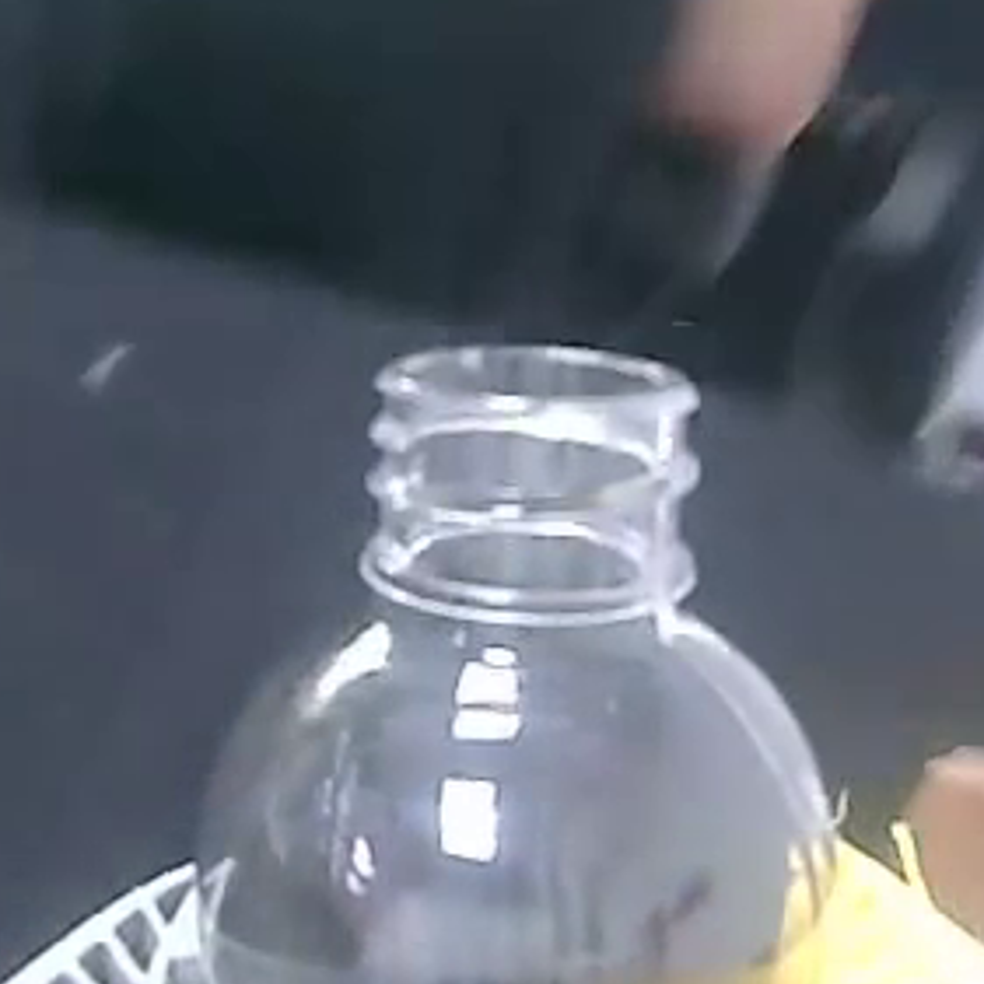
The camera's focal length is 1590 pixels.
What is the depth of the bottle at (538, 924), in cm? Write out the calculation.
Actual size ≈ 4.0 cm
Endpoints: (204, 924), (814, 924)
Size in pixels = 814 - 204 = 610 px
Distance = focal length · actual size / size in pixels = 1590 · 4.0 / 610 = 10.4 cm
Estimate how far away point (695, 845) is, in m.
0.10
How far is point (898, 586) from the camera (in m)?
0.39
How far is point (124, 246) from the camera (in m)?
0.42
